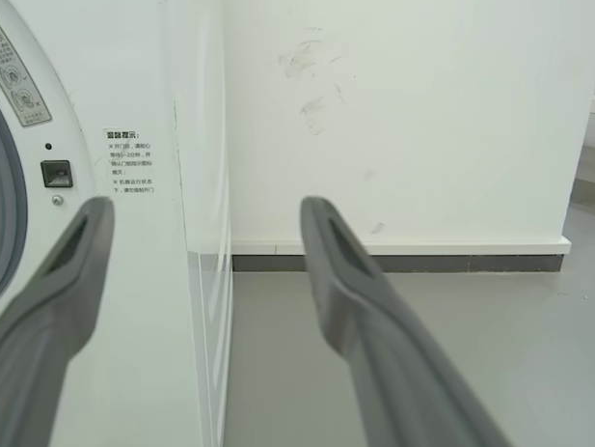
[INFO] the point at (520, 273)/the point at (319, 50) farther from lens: the point at (520, 273)
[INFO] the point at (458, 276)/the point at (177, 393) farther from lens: the point at (458, 276)
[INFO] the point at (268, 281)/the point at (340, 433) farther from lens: the point at (268, 281)
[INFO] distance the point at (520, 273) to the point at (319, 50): 0.643 meters
